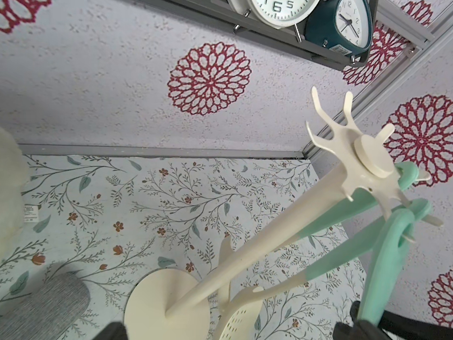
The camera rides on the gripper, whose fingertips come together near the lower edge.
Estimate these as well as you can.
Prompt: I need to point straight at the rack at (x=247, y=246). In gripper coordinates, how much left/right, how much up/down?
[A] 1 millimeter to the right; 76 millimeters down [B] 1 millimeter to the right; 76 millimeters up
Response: A

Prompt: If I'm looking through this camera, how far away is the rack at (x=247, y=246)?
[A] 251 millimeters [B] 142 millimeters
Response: A

